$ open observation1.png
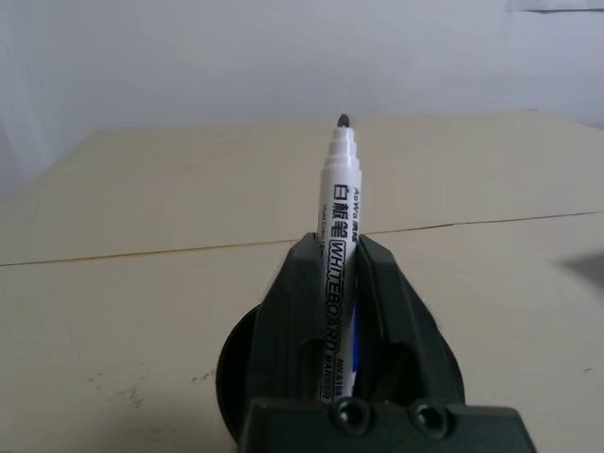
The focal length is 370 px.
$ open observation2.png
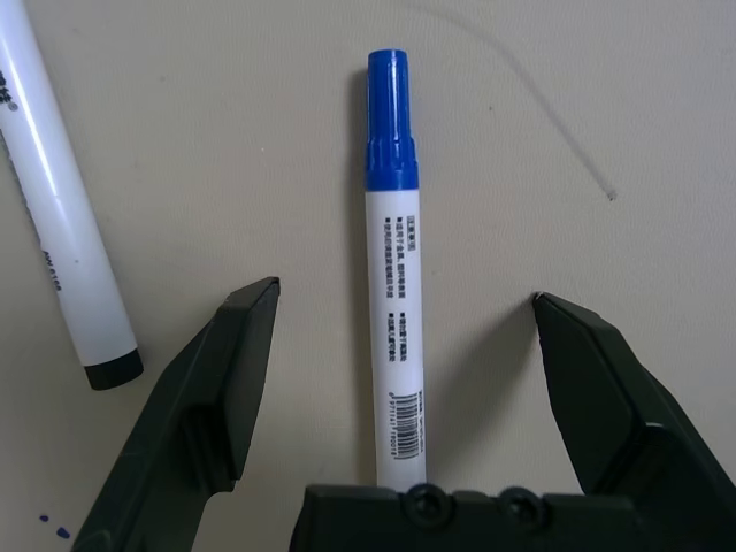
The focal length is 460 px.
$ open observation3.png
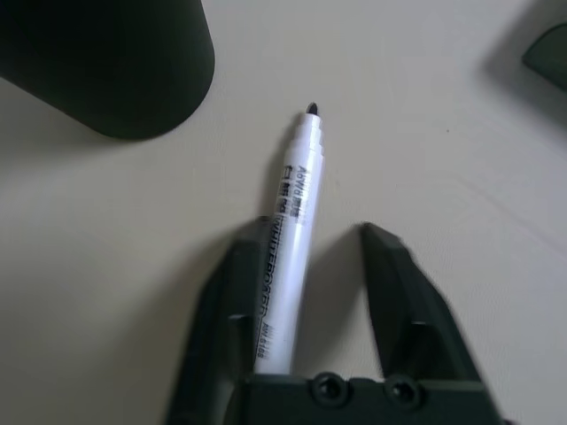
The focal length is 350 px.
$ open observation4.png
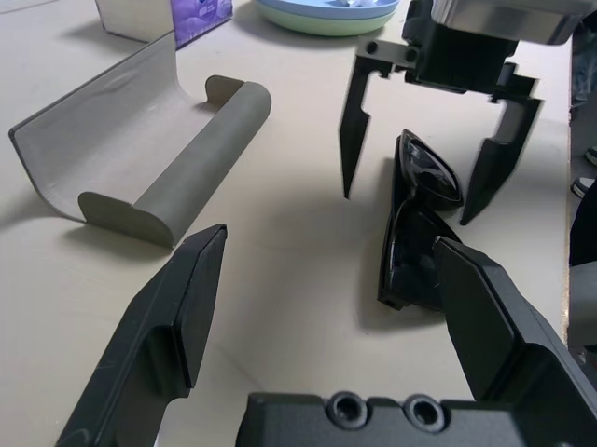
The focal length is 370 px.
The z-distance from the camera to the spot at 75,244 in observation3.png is 13.1 cm.
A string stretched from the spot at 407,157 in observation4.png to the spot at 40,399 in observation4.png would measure 23.9 cm.
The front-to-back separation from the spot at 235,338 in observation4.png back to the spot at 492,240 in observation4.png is 6.1 cm.
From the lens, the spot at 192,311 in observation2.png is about 13.5 cm away.
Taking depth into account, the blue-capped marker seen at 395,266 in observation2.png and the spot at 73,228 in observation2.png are 9.0 cm apart.
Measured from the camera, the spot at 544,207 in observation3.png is 12.2 cm away.
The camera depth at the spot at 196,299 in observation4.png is 9.4 cm.
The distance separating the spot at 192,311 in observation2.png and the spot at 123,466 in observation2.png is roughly 7.4 cm.
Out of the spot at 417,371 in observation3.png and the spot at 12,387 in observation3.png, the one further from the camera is the spot at 12,387 in observation3.png.
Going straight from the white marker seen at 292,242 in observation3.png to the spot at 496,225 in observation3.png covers 7.2 cm.
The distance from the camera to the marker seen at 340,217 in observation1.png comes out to 11.5 cm.
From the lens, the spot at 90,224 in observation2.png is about 12.7 cm away.
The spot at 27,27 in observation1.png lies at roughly 76.9 cm from the camera.
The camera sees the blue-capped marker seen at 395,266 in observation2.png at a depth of 11.6 cm.
